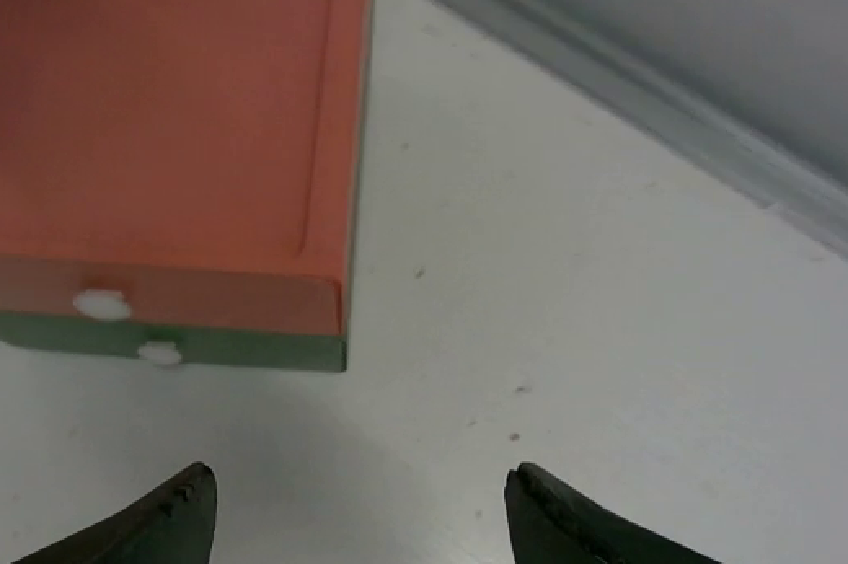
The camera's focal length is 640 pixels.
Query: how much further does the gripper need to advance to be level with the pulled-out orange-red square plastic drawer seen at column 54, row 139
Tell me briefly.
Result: Approximately 5.3in.
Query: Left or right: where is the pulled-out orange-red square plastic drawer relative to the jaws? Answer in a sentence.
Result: I'm going with left.
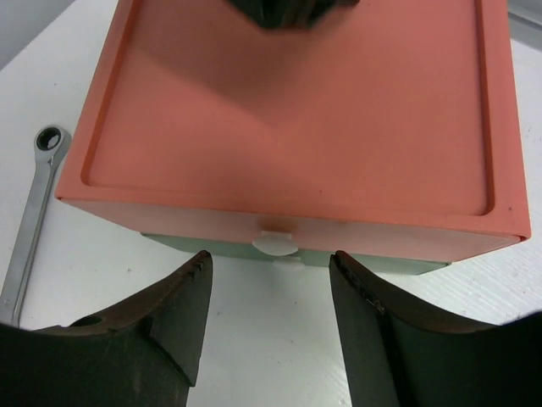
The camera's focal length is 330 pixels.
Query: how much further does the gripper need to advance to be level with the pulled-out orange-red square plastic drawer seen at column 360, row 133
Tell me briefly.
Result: Approximately 1.1in.
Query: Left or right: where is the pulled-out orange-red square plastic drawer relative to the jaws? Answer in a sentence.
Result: I'm going with right.
